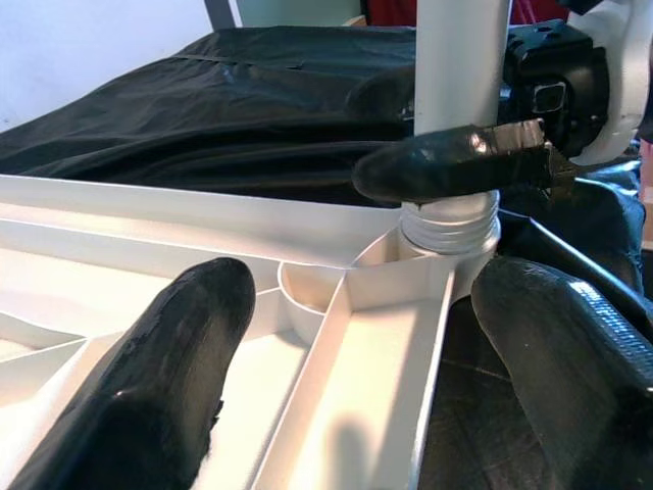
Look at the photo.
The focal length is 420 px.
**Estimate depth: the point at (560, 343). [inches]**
2.8 inches

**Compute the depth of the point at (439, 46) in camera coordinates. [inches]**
6.8 inches

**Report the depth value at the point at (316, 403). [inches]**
7.5 inches

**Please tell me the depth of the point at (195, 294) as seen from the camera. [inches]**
3.0 inches

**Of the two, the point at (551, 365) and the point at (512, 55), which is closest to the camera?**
the point at (551, 365)

